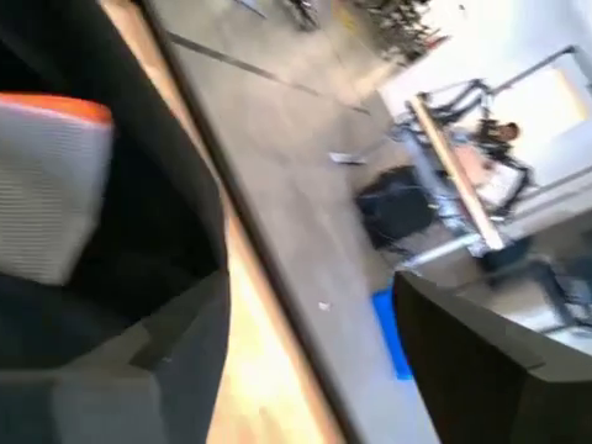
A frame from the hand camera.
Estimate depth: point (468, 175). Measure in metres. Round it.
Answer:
2.71 m
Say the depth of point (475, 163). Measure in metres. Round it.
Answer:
2.90 m
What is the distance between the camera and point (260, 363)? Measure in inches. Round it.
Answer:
18 in
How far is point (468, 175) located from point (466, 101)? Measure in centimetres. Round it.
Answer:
61 cm
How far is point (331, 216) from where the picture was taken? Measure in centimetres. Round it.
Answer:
251 cm
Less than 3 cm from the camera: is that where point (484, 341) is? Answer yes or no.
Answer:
no
